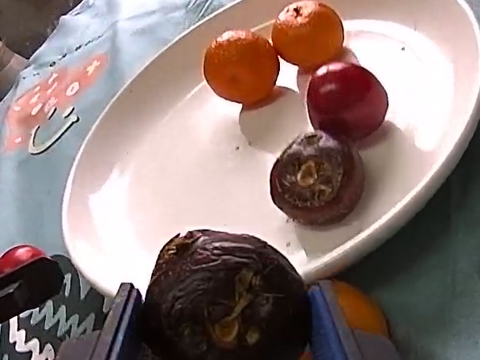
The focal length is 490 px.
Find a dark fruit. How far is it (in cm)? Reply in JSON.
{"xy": [224, 318], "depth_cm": 10.8}
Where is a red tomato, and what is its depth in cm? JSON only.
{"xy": [347, 104], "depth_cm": 22.4}
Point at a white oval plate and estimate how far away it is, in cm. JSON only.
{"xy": [171, 157], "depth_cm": 31.3}
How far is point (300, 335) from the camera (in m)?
0.109
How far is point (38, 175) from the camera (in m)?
0.416
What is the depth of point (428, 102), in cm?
22.2
